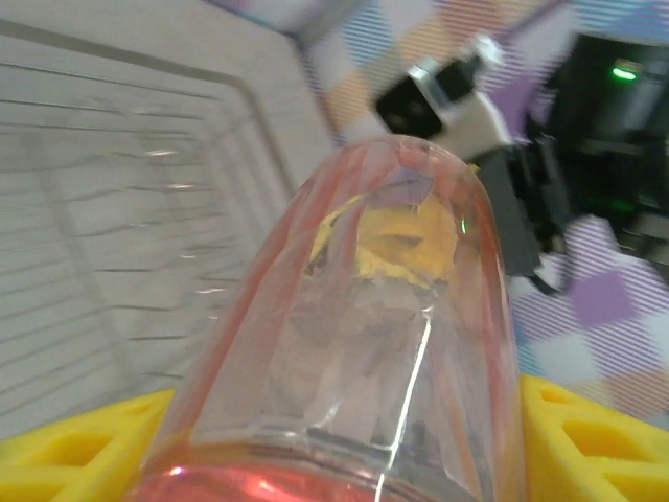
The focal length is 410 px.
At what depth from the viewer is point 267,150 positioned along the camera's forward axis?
0.61 m

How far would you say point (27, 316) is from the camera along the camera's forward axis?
0.980 ft

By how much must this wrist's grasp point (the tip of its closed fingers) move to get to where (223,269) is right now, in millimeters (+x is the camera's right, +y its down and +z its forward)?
(-119, -16, 369)

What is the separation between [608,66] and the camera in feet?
0.73

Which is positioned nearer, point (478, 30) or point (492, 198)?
point (492, 198)

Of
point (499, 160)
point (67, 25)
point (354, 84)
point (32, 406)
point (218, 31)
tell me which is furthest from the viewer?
point (354, 84)

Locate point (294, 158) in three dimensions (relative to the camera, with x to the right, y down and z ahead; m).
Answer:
(-0.055, -0.151, 0.661)

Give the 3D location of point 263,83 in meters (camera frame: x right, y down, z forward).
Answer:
(-0.106, -0.277, 0.670)

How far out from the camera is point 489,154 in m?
0.20

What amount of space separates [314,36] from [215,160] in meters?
0.46

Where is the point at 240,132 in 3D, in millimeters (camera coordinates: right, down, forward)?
(-123, -168, 575)

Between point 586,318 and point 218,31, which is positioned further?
point 586,318

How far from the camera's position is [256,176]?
56.8 centimetres

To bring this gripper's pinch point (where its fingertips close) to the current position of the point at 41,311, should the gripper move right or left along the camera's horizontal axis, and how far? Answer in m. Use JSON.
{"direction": "left", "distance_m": 0.217}

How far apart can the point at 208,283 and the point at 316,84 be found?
0.59 meters

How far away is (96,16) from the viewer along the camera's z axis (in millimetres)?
447

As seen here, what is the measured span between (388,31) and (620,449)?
841mm

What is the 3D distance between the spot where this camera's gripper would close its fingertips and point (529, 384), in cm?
4.2

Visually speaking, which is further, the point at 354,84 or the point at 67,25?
the point at 354,84

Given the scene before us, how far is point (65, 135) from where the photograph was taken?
37.0 cm

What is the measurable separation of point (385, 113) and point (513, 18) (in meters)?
0.58

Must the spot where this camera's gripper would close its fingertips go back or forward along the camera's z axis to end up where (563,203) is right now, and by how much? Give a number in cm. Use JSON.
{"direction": "forward", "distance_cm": 11.0}

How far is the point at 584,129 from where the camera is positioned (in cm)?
23.8

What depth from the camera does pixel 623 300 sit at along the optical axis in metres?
0.66

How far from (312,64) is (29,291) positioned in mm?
729

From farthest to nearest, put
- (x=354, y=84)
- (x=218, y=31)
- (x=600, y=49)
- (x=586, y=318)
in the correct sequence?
1. (x=354, y=84)
2. (x=586, y=318)
3. (x=218, y=31)
4. (x=600, y=49)

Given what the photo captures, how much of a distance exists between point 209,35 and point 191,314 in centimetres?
42.8
